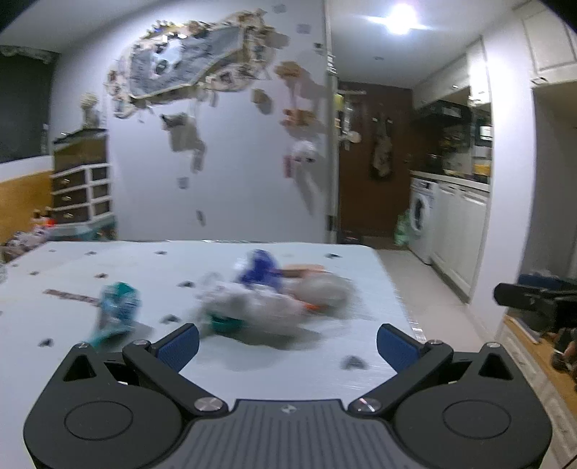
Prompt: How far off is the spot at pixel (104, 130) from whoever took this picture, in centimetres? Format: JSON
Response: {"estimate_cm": 108.6}

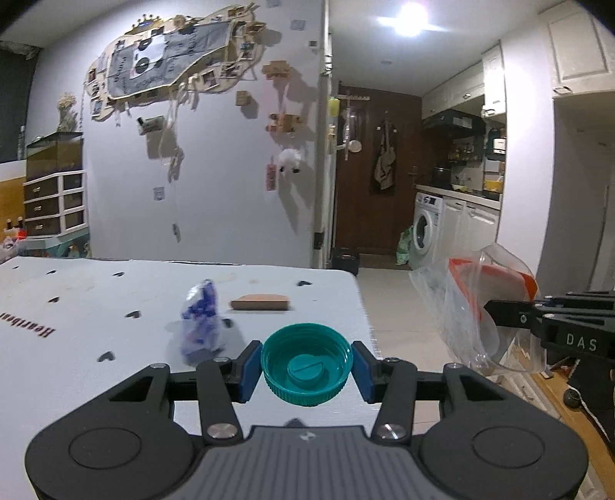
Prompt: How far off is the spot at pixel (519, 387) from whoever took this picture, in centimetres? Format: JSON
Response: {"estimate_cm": 107.4}

